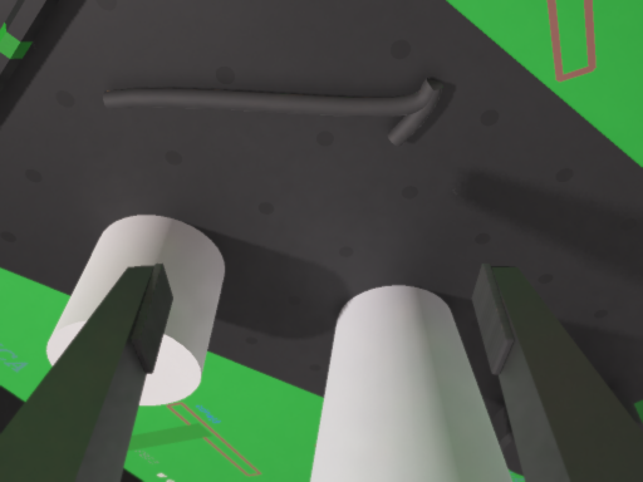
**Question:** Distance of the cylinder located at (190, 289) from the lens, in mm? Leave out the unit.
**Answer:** 214

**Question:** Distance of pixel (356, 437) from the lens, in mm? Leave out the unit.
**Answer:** 197

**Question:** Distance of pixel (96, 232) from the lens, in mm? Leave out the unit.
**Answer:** 238

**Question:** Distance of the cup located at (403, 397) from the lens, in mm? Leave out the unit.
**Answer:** 204

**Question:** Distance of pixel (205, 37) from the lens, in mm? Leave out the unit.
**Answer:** 175

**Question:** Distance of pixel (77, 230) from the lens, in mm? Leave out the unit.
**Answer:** 238

